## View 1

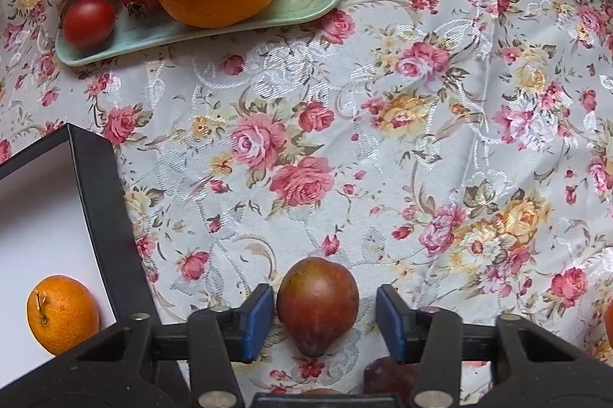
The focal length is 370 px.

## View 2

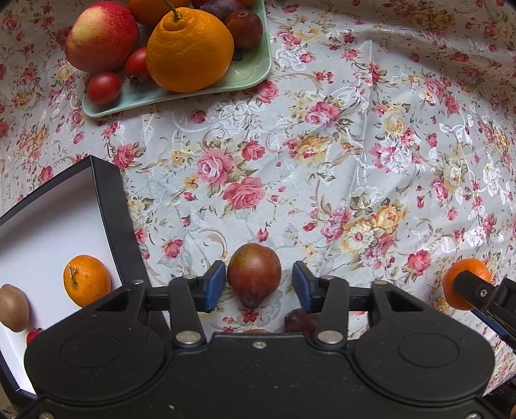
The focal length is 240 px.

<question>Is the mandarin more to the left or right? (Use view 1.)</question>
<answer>left</answer>
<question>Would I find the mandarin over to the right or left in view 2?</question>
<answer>left</answer>
